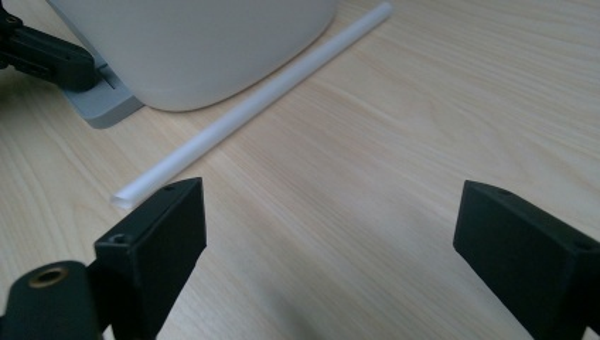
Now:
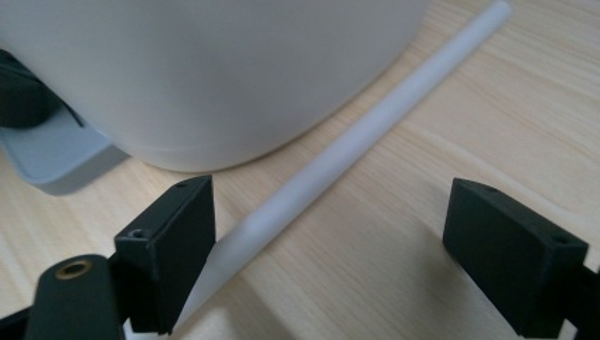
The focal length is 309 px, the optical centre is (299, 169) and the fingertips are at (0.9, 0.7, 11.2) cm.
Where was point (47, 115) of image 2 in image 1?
[94, 84]
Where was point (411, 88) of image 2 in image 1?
[316, 57]
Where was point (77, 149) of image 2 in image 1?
[112, 100]
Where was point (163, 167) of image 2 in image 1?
[163, 109]
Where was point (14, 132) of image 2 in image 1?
[74, 93]
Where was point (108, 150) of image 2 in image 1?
[131, 100]
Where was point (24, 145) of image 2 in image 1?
[81, 99]
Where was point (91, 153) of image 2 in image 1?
[120, 101]
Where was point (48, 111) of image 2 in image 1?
[95, 82]
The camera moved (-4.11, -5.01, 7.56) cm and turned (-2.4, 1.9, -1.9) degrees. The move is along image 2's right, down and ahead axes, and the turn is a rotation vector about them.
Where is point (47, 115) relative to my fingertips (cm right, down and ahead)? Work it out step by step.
Same point in image 1: (94, 84)
Lens distortion: small
With the camera's turn undone = (94, 84) rotated by (2.4, -1.9, 1.9) degrees = (79, 61)
Shift in y = 61 − 115 = -54 px
Pixels from centre = 61 − 169 = -108 px
Depth = (focal length × move down − pixels from centre × move ahead) ÷ shift = (309 × (-5.01) − (-108) × 7.56) ÷ (-54) = (-1548.09 − (-816.48)) ÷ (-54) = -731.61 ÷ (-54) = 13.5 cm
Right of the camera = (x − centre x) × depth ÷ focal length = (47 − 299) × 13.5 ÷ 309 = -11.0 cm
Down from the camera = (y − centre y) × depth ÷ focal length = (115 − 169) × 13.5 ÷ 309 = -2.4 cm
From the fingertips = (right, down, depth) − fingertips = (-11.0, -2.4, 13.5) − (0.9, 0.7, 11.2) = (-11.9, -3.1, 2.3) cm
Between the fingers? no
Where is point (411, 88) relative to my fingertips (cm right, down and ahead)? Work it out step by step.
Same point in image 1: (316, 57)
Lens distortion: small
With the camera's turn undone = (316, 57) rotated by (2.4, -1.9, 1.9) degrees = (310, 43)
Shift in x = 310 − 411 = -101 px
Pixels from centre = 310 − 299 = 11 px
Depth = (focal length × move right − pixels from centre × move ahead) ÷ shift = (309 × (-4.11) − 11 × 7.56) ÷ (-101) = (-1269.99 − 83.16) ÷ (-101) = -1353.15 ÷ (-101) = 13.4 cm
Right of the camera = (x − centre x) × depth ÷ focal length = (411 − 299) × 13.4 ÷ 309 = 4.9 cm
Down from the camera = (y − centre y) × depth ÷ focal length = (88 − 169) × 13.4 ÷ 309 = -3.5 cm
From the fingertips = (right, down, depth) − fingertips = (4.9, -3.5, 13.4) − (0.9, 0.7, 11.2) = (4.0, -4.2, 2.2) cm
Between the fingers? no
